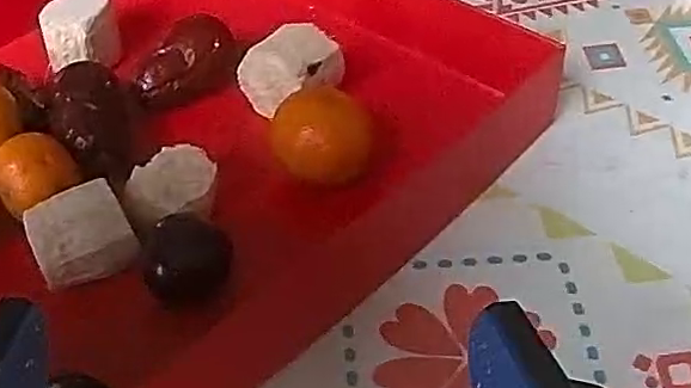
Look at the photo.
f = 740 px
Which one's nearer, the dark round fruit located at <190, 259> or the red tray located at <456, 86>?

dark round fruit

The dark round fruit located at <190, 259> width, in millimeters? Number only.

26

